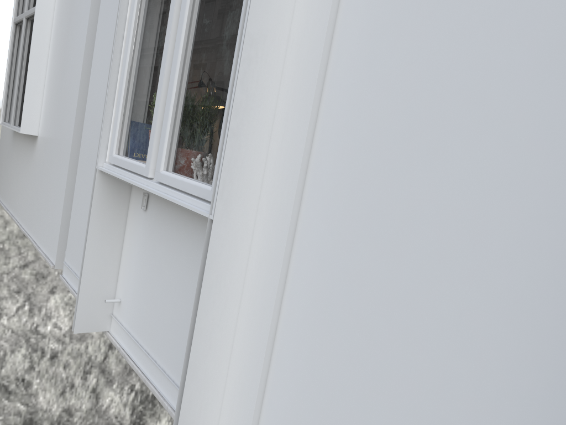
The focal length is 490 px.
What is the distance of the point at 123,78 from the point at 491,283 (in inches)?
70.5

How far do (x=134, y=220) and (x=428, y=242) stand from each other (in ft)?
5.27

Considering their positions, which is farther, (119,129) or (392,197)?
(119,129)

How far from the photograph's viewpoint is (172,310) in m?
1.92

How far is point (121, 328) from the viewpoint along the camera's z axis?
2.31m

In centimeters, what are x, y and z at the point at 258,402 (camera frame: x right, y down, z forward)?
(-7, 56, 143)

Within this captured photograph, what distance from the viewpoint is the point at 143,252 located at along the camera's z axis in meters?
2.18

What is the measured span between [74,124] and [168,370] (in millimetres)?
1963

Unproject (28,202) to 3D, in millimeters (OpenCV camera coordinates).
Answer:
(-2111, -71, 4066)

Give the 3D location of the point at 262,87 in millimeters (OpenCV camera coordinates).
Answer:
(-60, -353, 1408)

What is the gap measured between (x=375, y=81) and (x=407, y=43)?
113mm

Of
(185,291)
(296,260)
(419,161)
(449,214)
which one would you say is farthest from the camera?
(185,291)

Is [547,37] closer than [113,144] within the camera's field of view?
Yes

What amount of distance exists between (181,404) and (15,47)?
438 cm

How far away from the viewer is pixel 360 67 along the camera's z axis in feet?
4.05

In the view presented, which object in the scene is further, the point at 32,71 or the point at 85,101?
the point at 32,71

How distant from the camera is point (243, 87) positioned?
1370mm

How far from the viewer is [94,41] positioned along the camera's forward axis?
10.4 feet

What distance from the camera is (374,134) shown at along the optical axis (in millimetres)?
1180

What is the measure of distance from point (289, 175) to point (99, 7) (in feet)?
8.01

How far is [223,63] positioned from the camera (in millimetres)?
1538

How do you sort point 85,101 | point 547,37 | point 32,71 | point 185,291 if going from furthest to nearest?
point 32,71 > point 85,101 > point 185,291 > point 547,37

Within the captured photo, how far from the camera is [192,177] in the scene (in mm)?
1641
